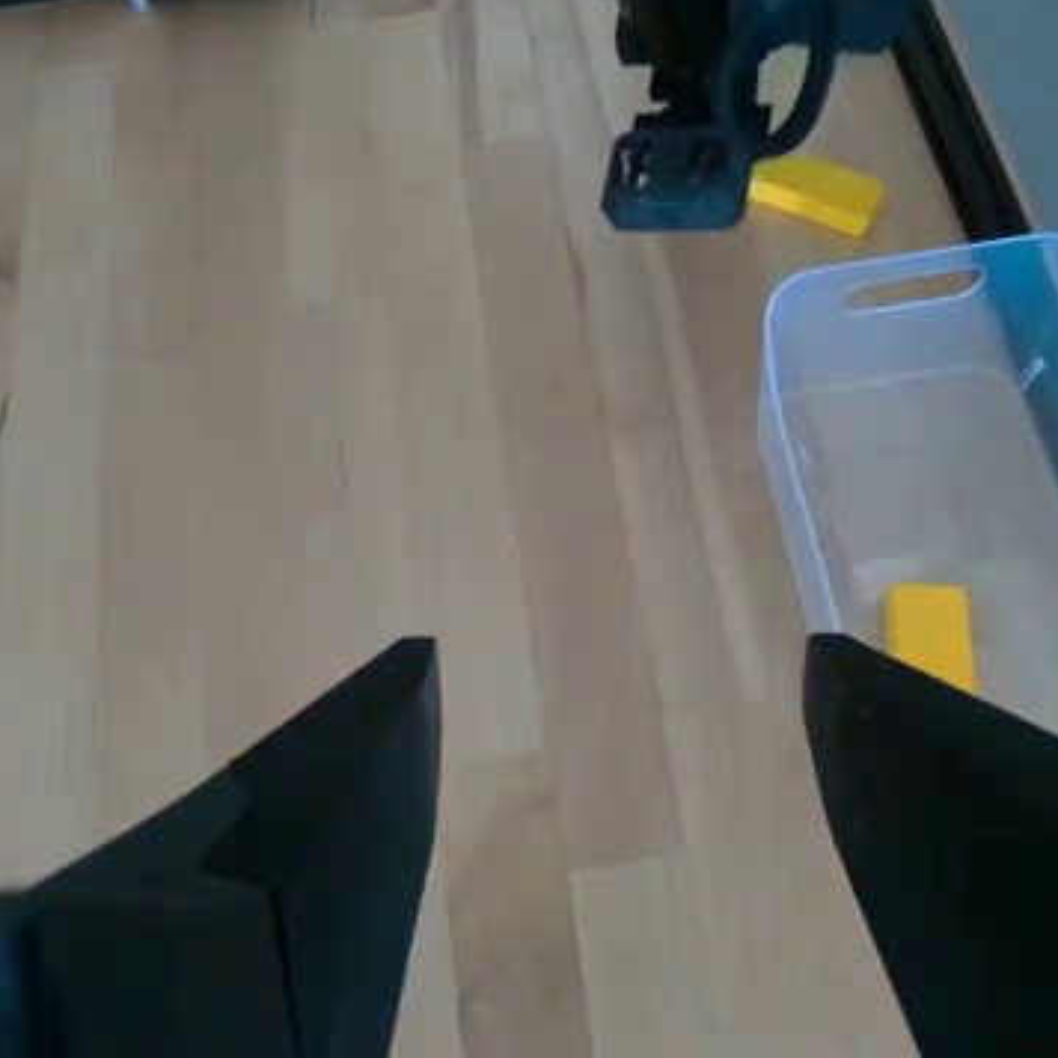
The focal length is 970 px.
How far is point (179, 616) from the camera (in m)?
0.42
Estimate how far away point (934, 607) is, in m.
0.39
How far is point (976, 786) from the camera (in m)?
0.07
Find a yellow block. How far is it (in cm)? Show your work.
Location: (931, 625)
Edge pixels: (886, 641), (969, 634)
Apparent size = √((969 − 886)² + (641 − 634)²) = 83 px
Real size ≈ 3.3 cm
Distance = focal length × real size / apparent size = 970 × 3.3 / 83 = 38.6 cm
